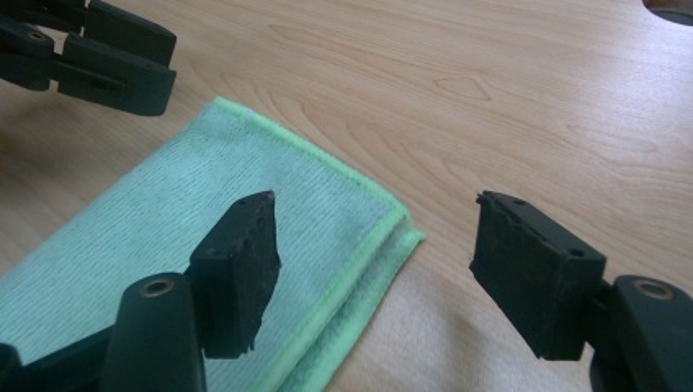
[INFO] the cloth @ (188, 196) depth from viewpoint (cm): 15.4
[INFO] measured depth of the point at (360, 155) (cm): 17.0
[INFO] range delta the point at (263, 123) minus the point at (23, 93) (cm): -6.3
